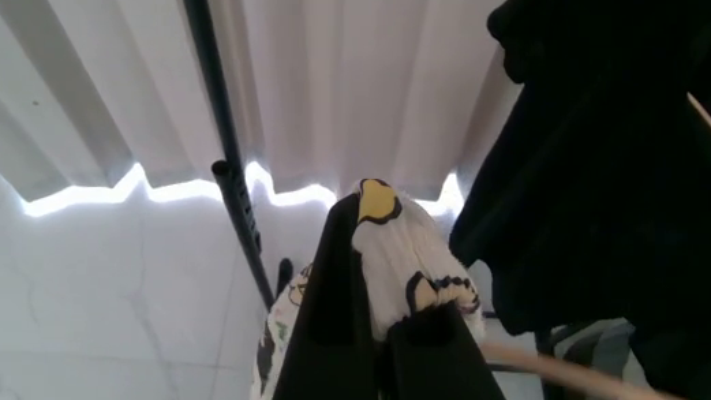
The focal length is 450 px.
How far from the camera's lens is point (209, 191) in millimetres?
1398

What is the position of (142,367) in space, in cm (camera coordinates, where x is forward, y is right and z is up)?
(111.9, -56.4, -44.4)

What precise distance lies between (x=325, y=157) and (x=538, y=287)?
0.755 meters

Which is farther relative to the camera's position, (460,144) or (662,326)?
(460,144)

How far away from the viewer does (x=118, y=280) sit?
122.8 cm

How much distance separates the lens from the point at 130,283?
4.029ft

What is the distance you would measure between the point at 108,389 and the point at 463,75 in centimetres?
115.8

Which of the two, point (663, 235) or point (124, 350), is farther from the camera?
point (124, 350)

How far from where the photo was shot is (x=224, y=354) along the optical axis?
3.808 ft

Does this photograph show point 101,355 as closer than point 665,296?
No

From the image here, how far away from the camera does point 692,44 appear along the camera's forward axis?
0.444 meters

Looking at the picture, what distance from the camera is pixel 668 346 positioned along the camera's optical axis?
0.514m

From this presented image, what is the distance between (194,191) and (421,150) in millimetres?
719

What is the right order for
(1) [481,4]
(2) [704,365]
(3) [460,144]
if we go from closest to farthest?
(2) [704,365] < (1) [481,4] < (3) [460,144]

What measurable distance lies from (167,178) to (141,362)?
0.575m

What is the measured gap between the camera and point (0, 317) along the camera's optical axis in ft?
3.709

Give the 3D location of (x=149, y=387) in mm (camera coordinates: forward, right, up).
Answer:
(1097, -536, -486)

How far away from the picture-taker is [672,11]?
0.468 meters

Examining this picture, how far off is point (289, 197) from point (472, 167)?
564 millimetres

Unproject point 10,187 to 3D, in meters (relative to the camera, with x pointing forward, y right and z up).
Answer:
(1.314, -1.085, 0.040)

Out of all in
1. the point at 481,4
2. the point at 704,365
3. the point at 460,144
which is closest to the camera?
the point at 704,365

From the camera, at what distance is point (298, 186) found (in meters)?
1.433
